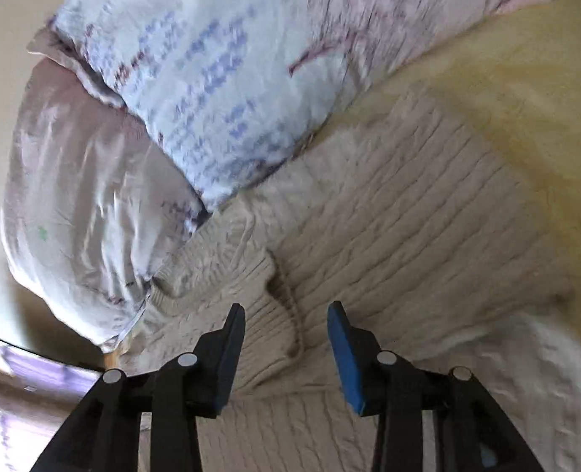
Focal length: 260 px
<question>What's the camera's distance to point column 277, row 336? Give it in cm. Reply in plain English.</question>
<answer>The estimated depth of point column 277, row 336 from the camera is 15.1 cm.</answer>
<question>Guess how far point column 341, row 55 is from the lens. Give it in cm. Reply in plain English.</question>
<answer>Looking through the camera, point column 341, row 55 is about 14.6 cm away.</answer>
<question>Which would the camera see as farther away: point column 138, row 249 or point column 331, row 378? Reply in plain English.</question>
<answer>Of the two, point column 138, row 249 and point column 331, row 378, the farther is point column 138, row 249.</answer>
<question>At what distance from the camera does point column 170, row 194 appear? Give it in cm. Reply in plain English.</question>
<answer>The range from the camera to point column 170, row 194 is 25.9 cm.</answer>
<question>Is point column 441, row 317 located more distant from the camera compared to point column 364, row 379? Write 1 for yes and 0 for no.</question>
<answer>1</answer>
